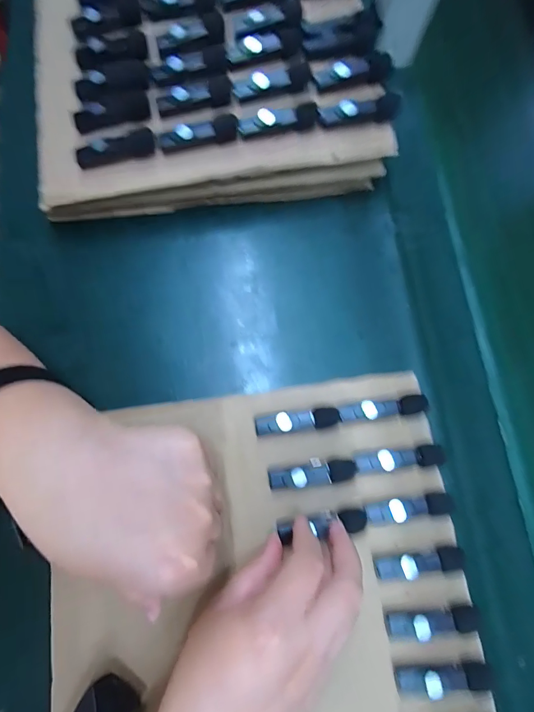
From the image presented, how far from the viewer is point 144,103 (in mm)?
307

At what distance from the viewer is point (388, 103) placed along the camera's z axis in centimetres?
29.7

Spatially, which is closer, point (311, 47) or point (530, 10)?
point (311, 47)

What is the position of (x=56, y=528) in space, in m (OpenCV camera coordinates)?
(-0.099, 0.081, 0.177)

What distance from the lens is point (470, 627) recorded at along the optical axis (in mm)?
252

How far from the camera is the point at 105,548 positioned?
17.6 centimetres

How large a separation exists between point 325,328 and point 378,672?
0.252 meters

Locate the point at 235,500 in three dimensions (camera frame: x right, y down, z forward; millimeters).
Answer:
(-24, 110, 285)

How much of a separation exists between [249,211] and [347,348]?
0.155m

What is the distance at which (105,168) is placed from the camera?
1.011ft

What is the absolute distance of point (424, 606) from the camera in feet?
0.863

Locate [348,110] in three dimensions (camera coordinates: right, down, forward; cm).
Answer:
(6.4, -19.4, 29.4)

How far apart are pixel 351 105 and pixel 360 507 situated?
30.9cm

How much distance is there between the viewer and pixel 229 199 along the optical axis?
1.105 ft

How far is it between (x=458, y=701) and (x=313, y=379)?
23.5cm

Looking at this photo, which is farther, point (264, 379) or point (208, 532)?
point (264, 379)

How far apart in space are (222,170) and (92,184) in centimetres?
10.7

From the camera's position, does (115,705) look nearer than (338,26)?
Yes

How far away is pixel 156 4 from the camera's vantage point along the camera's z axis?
328 millimetres

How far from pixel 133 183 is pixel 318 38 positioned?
0.198 metres

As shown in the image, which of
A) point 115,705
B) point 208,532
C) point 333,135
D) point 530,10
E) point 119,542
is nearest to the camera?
point 119,542

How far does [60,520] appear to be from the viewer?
0.177 meters

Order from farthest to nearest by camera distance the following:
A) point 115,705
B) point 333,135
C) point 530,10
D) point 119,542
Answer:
point 530,10 > point 333,135 > point 115,705 > point 119,542
